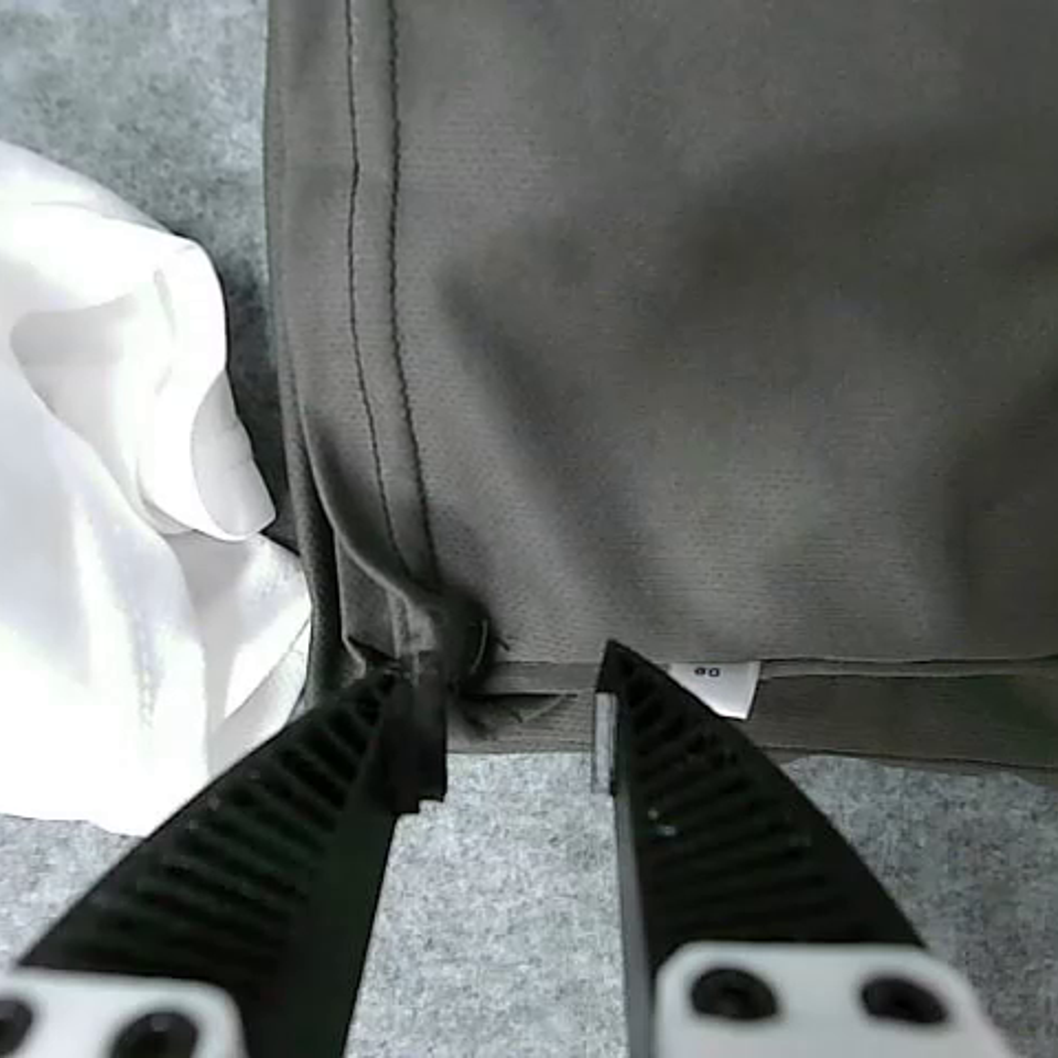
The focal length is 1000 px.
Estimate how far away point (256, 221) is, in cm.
17.4
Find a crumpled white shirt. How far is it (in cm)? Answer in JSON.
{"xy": [3, 488], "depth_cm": 14.5}
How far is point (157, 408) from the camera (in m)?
0.17
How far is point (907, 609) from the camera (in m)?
0.17
